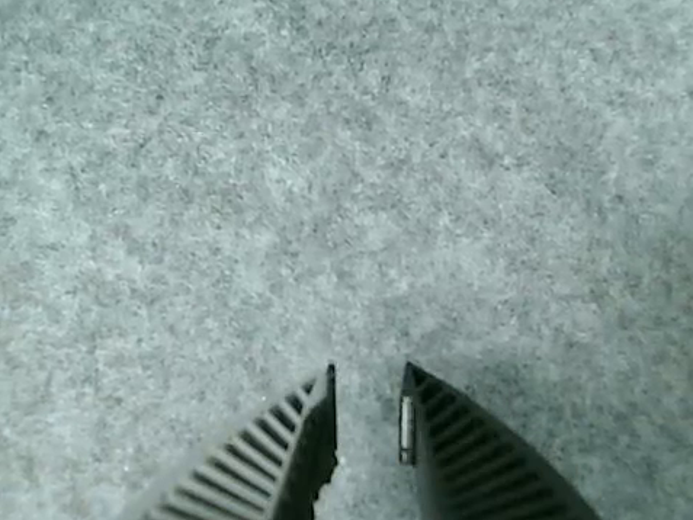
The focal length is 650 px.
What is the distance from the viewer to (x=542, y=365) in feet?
0.507

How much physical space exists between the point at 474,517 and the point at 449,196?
0.092 meters

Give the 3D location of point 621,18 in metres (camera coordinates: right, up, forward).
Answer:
(0.070, 0.062, 0.165)

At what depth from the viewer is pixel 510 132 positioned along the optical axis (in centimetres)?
16.3

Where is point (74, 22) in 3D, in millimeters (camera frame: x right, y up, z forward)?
(-69, 60, 172)

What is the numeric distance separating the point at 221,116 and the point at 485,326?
0.275 ft

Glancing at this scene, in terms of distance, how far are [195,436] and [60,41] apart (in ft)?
0.343

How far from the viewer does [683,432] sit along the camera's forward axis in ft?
0.495

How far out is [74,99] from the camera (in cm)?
17.0

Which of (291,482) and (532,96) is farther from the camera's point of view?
(532,96)

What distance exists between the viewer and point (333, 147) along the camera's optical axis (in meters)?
0.165

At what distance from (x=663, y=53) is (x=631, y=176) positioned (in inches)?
1.32

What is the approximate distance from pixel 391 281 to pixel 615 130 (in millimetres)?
68

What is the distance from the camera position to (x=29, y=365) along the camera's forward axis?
0.529ft

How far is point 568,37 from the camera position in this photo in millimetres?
165

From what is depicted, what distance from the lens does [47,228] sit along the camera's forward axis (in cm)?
16.6

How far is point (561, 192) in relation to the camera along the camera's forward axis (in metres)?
0.160

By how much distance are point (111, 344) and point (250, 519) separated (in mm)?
86

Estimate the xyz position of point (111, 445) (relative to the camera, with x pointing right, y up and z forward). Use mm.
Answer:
(-55, -43, 158)

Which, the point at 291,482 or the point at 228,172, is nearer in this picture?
the point at 291,482

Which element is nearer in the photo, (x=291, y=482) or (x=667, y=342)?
(x=291, y=482)
